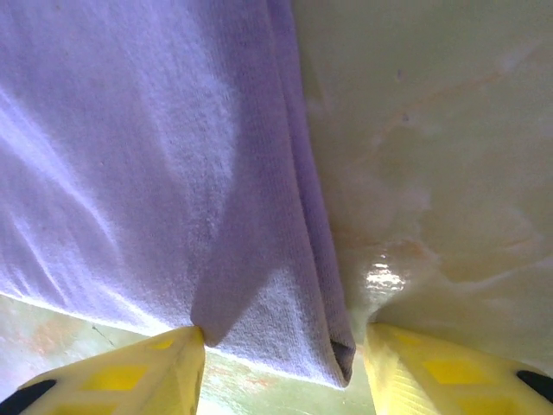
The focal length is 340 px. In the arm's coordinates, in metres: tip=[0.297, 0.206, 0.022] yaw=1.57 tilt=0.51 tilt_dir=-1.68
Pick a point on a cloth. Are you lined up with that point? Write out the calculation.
Cloth: at (162, 205)
Going straight down, the gripper lands at: (296, 324)
Error right in the image ~ -0.050 m
Error up in the image ~ 0.029 m
Image right, in the arm's axes = (cos(yaw), sin(yaw)) = (cos(1.57), sin(1.57)) = (0.001, 1.000)
Image up, in the arm's axes = (-sin(yaw), cos(yaw)) = (-1.000, 0.001)
Move = error right * image right + error up * image up = -0.050 * (0.001, 1.000) + 0.029 * (-1.000, 0.001) = (-0.029, -0.050) m
New position = tip + move = (0.297, 0.206) + (-0.029, -0.050) = (0.268, 0.156) m
Length of the move = sqrt((-0.029)**2 + (-0.050)**2) = 0.058 m
Lined up (within 0.02 m)? 0.058 >= 0.02, so no
